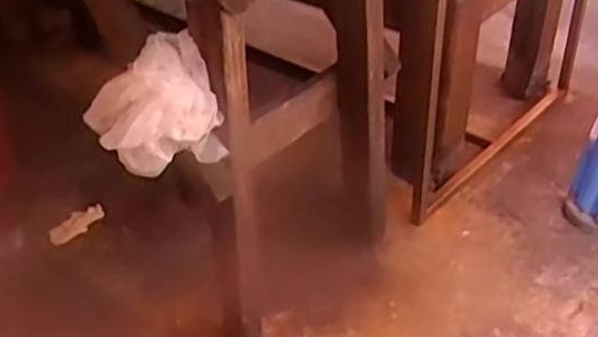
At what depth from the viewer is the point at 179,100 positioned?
864mm

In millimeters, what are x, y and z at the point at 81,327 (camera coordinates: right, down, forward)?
(-334, 244, 1163)

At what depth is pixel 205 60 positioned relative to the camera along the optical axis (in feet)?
2.893

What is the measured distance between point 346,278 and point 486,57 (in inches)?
64.07

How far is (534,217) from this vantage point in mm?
1330

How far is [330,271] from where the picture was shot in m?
1.210

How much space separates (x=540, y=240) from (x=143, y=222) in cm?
69.0

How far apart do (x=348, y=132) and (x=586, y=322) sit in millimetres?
467

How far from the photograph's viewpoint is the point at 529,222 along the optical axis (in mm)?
1315

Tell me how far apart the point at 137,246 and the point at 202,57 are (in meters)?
0.524

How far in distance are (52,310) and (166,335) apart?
184 mm

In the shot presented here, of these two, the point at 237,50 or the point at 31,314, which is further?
the point at 31,314

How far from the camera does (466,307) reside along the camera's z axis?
46.20 inches

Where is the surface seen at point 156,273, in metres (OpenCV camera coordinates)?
(-0.238, 0.175, 1.266)

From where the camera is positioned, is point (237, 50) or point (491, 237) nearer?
point (237, 50)

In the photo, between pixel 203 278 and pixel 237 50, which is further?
pixel 203 278

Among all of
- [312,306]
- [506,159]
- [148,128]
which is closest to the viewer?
[148,128]

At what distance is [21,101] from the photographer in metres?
1.876

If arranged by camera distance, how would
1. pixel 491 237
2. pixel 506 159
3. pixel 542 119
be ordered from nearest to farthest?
pixel 491 237
pixel 506 159
pixel 542 119

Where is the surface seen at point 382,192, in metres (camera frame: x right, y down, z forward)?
(0.147, 0.042, 1.332)

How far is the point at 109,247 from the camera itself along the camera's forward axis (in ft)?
4.287

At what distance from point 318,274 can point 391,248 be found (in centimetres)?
14.8

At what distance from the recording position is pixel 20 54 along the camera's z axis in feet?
6.554
